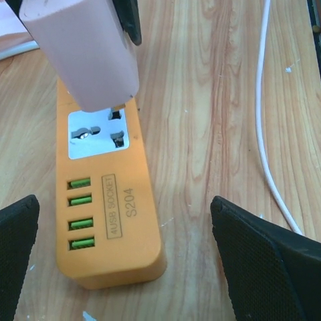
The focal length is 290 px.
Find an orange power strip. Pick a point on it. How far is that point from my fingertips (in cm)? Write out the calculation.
Where the fingertips would meet: pixel (123, 199), depth ≈ 14.9 cm
Orange power strip: pixel (108, 200), depth ≈ 13.9 cm
Ahead = object depth - fingertip depth = 13.9 - 14.9 = -1.0 cm
Right of the fingertips ≈ -0.8 cm
Down from the fingertips ≈ 0.0 cm
Total distance = √(ahead² + right² + down²) = √((-1.0)² + (-0.8)² + 0.0²) = 1.3 cm
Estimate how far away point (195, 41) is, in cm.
23.0
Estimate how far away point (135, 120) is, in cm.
16.1
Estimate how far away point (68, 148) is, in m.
0.160
